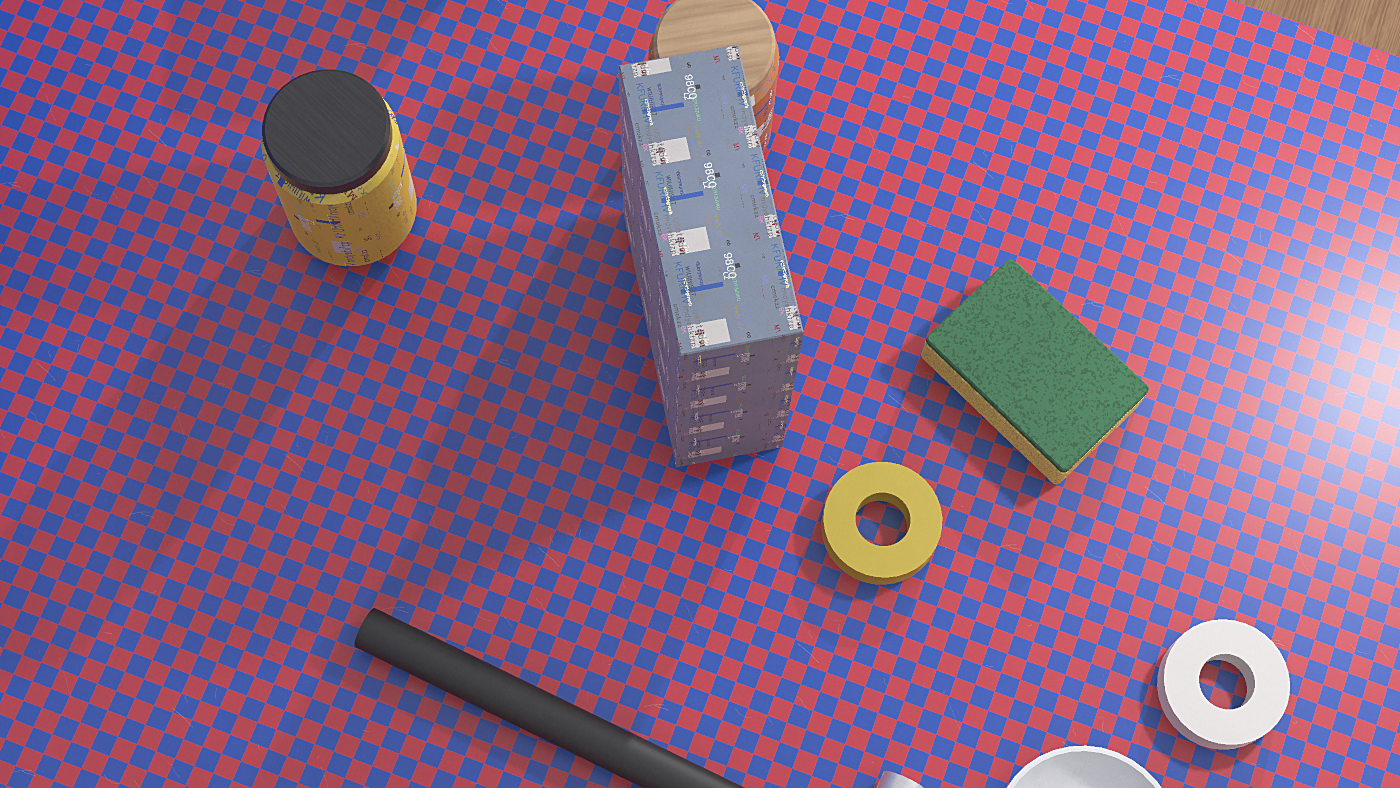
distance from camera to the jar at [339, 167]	1.29 metres
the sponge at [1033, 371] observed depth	1.36 metres
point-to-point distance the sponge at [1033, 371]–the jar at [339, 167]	0.42 metres
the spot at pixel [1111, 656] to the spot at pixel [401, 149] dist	0.50 metres
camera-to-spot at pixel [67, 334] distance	1.40 metres
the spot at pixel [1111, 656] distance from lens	1.35 metres
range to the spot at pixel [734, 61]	1.22 metres
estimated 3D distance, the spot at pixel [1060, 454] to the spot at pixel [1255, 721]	0.19 metres
